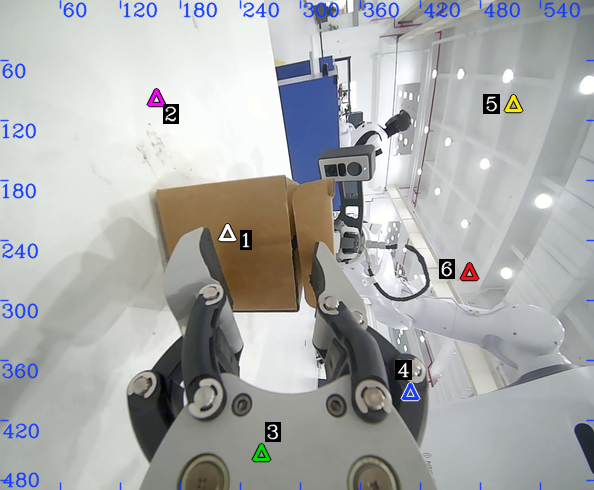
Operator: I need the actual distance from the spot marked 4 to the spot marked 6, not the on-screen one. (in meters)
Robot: The distance is about 7.587 m.
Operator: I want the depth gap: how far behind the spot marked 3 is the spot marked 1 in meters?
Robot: Around 0.084 m, I think.
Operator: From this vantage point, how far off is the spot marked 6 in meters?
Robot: Around 5.854 m.
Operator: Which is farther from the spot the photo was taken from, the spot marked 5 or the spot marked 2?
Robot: The spot marked 5 lies farther out.
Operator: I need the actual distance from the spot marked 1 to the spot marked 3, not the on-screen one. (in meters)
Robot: Estimated: 0.107 m.
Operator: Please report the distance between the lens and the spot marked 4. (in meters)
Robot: About 0.066 m.
